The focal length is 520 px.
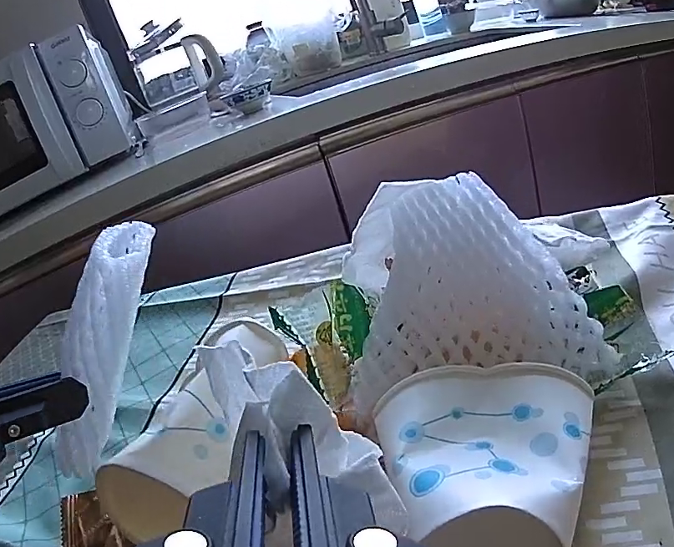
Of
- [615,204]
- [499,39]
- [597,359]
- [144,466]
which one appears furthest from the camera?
[499,39]

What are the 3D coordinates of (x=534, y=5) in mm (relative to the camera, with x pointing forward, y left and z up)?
(1199, -558, 737)

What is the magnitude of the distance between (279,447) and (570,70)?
0.88 metres

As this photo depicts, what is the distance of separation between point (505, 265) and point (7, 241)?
2.121ft

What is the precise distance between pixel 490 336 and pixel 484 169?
0.63m

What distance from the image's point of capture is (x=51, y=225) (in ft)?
2.01

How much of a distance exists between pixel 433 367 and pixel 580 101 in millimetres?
798

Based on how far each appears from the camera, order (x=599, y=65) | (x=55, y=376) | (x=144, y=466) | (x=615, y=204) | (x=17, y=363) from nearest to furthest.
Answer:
(x=144, y=466)
(x=55, y=376)
(x=17, y=363)
(x=599, y=65)
(x=615, y=204)

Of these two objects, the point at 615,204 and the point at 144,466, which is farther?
the point at 615,204

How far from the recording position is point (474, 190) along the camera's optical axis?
0.732ft

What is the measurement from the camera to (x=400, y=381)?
8.08 inches

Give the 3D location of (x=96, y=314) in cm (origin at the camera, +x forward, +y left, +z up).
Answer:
(18.3, 9.3, -1.5)

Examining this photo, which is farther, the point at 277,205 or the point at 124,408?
the point at 277,205

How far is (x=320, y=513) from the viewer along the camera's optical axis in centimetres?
8.7

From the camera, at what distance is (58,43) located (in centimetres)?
70.4

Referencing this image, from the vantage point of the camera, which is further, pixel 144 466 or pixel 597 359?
pixel 597 359

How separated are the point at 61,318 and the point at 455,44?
1104 mm

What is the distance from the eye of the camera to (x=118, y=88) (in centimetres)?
86.4

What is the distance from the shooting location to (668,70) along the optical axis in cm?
84.9

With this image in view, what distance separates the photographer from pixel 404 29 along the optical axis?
1156 millimetres

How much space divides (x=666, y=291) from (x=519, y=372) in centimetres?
14.7

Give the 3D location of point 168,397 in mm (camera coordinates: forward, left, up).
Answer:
(311, 108, -79)

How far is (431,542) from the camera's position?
0.13 m
